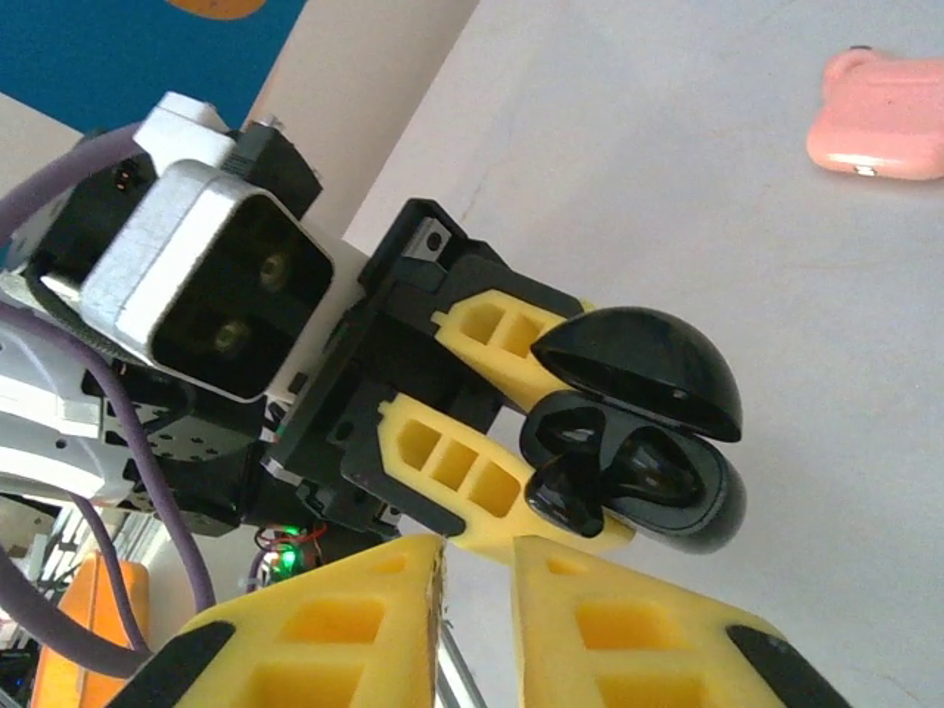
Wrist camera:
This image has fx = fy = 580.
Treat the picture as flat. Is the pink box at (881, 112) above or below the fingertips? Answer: Above.
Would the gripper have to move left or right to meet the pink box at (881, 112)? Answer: Right.
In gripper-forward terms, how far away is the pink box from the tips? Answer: 16.7cm.
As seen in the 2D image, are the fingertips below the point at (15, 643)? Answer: No.
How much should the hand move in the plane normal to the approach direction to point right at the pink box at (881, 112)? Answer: 15.2cm to the right / 5.6cm up.
